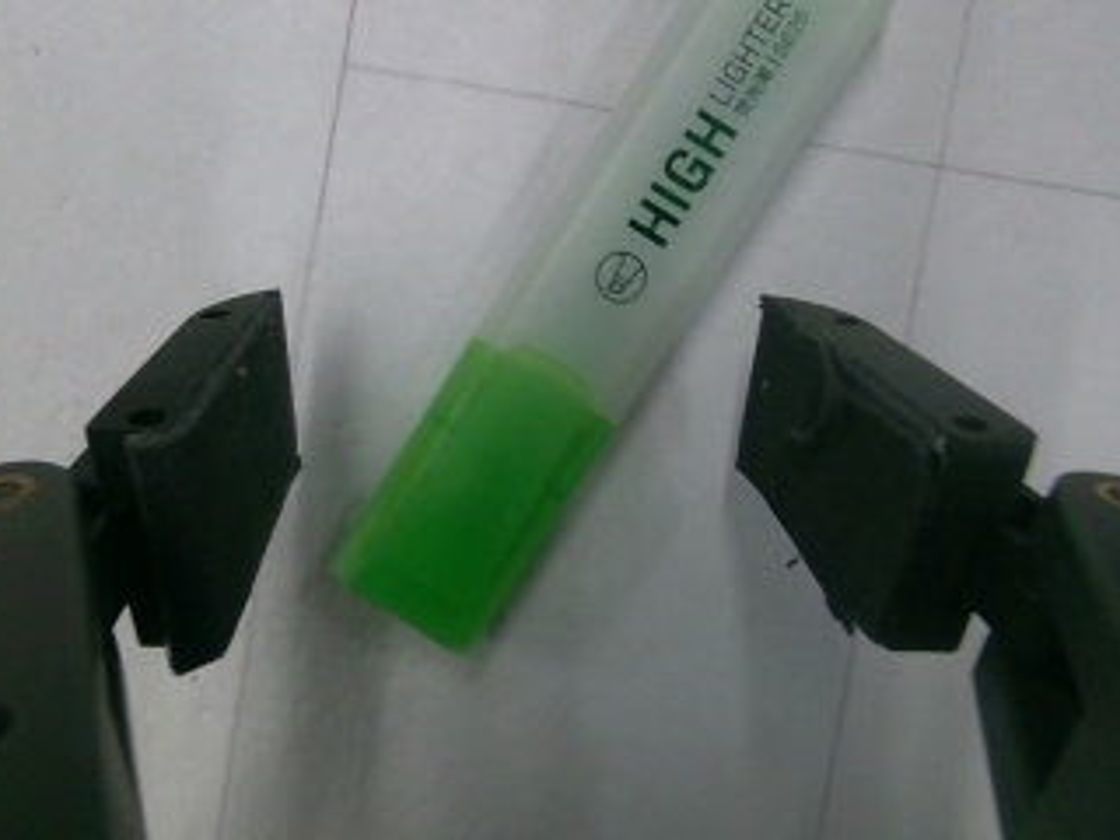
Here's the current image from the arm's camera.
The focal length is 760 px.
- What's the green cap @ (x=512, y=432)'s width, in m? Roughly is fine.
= 0.02
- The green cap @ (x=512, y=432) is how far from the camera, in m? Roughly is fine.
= 0.10
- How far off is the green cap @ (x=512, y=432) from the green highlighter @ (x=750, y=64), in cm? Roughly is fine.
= 6
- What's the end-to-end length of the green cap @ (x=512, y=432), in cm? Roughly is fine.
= 4
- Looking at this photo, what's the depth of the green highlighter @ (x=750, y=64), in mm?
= 101
